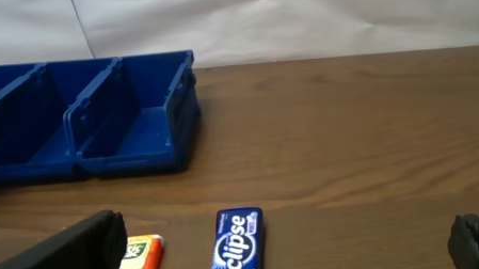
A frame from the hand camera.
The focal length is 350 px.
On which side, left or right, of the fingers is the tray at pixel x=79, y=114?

Confirmed: left.

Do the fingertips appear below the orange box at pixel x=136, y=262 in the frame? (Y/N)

N.

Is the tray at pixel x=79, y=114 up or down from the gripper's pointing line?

It's down in the gripper's frame.

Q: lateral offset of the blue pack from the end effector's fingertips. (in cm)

4.1 centimetres left.

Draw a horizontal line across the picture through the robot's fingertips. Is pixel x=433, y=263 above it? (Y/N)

N.

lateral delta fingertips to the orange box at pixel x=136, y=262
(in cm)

About 11.9 centimetres left, I think.

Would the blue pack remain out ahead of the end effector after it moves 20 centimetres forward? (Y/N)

N

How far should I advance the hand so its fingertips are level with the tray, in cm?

Estimated 22.9 centimetres.

